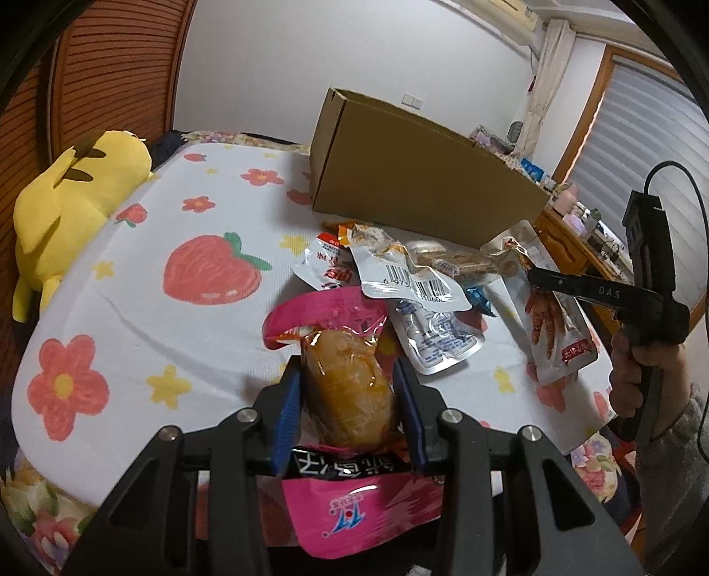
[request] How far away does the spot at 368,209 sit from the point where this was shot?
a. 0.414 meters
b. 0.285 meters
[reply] b
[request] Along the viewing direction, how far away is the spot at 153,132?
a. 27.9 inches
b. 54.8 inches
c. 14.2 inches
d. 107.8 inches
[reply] a
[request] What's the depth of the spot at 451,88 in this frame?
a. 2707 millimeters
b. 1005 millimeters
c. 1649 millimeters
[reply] c
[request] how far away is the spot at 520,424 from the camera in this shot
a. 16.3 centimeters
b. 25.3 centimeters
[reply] a
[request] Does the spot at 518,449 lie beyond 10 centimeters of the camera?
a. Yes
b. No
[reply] b
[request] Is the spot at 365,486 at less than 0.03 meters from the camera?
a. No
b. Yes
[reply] a
